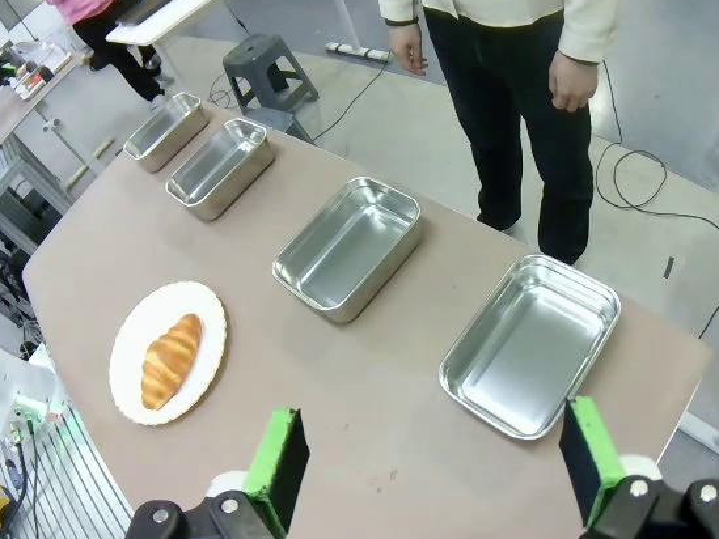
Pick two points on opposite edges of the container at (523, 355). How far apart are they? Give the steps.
Real size ≈ 18.5 cm
Edges: (482, 417), (576, 271)
Apparent size = sqrt((576 - 482)^2 + (417 - 271)^2) = 174 px
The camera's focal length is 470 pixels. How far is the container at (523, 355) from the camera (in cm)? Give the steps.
Depth = focal length * real size / apparent size = 470 * 18.5 / 174 = 50.0 cm
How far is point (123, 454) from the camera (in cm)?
55.6
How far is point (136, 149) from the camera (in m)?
0.879
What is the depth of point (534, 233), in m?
1.648
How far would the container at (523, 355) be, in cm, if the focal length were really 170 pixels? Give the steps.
Depth = focal length * real size / apparent size = 170 * 18.5 / 174 = 18.1 cm
